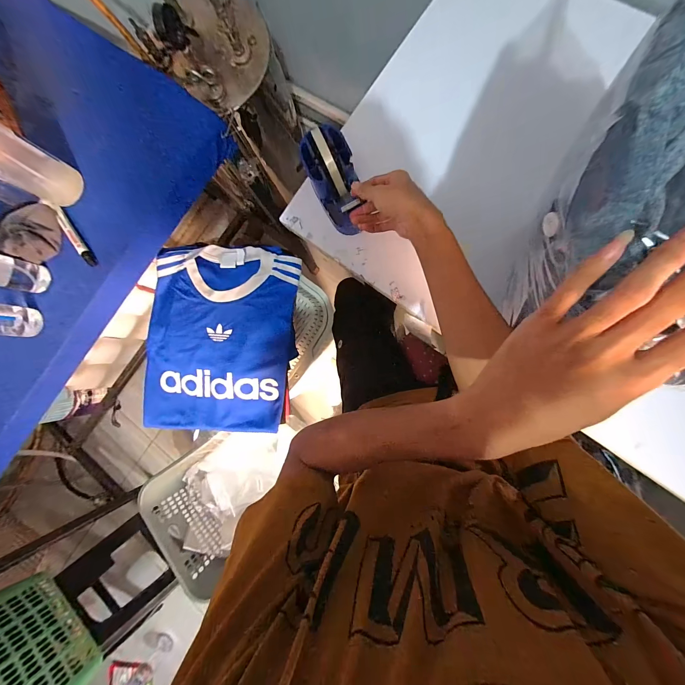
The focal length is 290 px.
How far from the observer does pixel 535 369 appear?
0.190 meters

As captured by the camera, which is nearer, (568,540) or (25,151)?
(568,540)

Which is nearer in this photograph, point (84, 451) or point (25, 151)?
point (25, 151)

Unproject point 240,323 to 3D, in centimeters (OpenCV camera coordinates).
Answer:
(-19.3, -3.6, 55.2)

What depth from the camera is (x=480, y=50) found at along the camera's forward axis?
1.680 feet

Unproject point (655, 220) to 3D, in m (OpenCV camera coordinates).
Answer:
(0.194, -0.076, 0.180)

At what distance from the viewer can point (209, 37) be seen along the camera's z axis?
0.729 m

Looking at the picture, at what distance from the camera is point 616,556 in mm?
196

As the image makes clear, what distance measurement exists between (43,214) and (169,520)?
3.242 feet

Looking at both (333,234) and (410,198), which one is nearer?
(410,198)

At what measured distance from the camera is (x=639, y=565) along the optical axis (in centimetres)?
18.7

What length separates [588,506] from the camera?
220mm

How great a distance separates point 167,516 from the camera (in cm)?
100.8

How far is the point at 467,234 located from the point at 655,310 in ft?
1.132

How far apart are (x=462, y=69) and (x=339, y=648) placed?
31.04 inches

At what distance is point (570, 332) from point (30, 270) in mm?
772

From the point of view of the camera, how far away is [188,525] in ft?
3.401

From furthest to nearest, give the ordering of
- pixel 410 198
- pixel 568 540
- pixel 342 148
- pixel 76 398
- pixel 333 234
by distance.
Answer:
pixel 76 398 → pixel 333 234 → pixel 342 148 → pixel 410 198 → pixel 568 540

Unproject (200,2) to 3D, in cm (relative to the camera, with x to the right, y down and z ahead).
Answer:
(-36.0, -85.7, 73.2)

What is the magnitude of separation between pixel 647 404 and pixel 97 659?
172.0 cm

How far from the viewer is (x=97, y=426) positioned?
128.8 centimetres

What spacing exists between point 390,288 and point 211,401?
0.402 meters

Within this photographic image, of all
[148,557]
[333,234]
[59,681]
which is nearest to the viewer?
[333,234]
